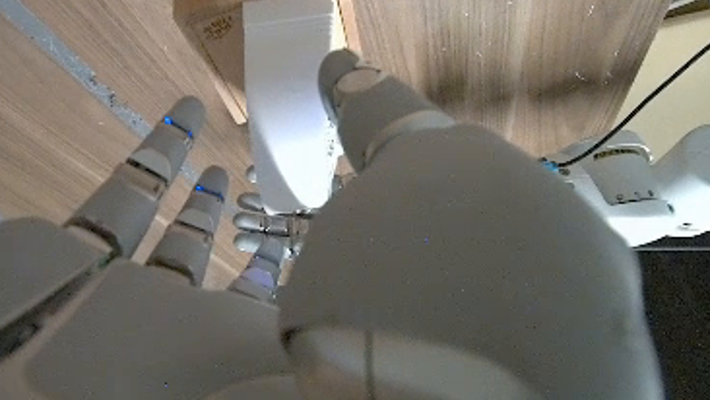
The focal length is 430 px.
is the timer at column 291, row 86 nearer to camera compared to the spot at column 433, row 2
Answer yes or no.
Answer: yes
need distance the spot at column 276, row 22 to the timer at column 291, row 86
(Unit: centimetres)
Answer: The estimated distance from the timer at column 291, row 86 to the spot at column 276, row 22 is 3.1 cm.
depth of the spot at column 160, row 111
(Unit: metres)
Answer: The spot at column 160, row 111 appears at a camera distance of 0.388 m.
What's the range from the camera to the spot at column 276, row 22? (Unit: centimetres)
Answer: Looking through the camera, the spot at column 276, row 22 is about 20.0 cm away.
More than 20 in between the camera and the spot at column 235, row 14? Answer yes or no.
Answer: no
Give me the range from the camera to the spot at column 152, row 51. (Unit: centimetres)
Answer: From the viewpoint of this photo, the spot at column 152, row 51 is 32.9 cm away.
